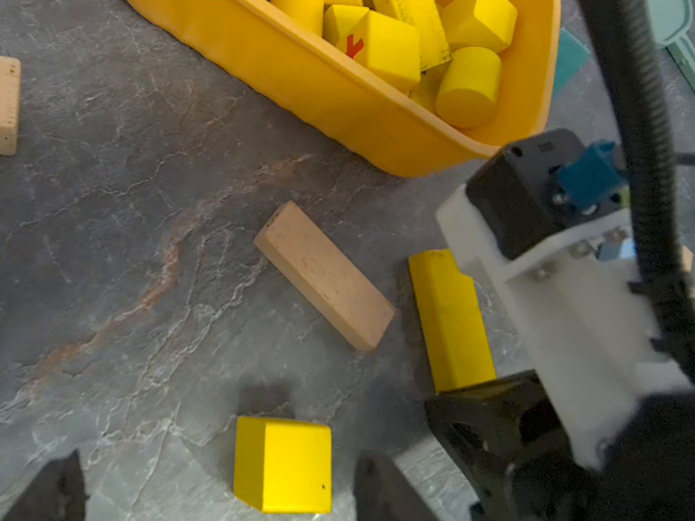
What is the distance between the camera and the yellow cube at (x=281, y=462)?
1. 0.21m 2. 0.09m 3. 0.14m
Answer: 1
Tell me if the spot at (x=146, y=483) is farther away than the spot at (x=462, y=347).
1. No 2. Yes
Answer: 1
What's the camera's distance to the spot at (x=82, y=17)?
1. 0.05m 2. 0.22m 3. 0.10m
Answer: 2
As seen in the photo, which lies farther from the camera: the spot at (x=473, y=34) or the tub at (x=268, y=49)?
1. the tub at (x=268, y=49) 2. the spot at (x=473, y=34)
Answer: 2
